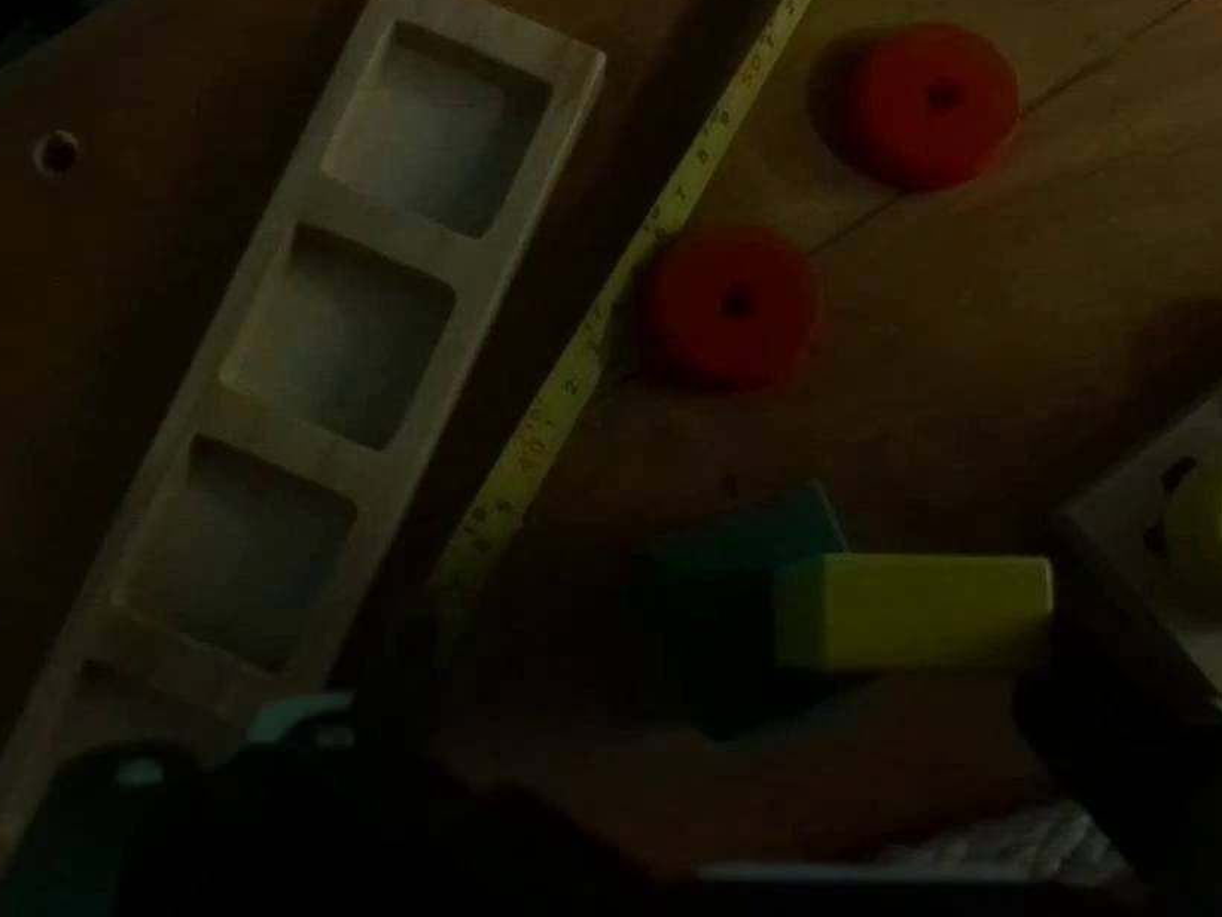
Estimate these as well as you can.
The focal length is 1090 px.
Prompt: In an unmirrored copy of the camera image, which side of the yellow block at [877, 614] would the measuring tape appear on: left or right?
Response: Left

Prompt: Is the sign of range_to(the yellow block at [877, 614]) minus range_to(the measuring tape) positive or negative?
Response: Negative

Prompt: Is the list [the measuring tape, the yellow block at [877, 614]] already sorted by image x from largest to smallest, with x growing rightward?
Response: No

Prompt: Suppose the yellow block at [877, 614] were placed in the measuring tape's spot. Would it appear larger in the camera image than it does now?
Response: No

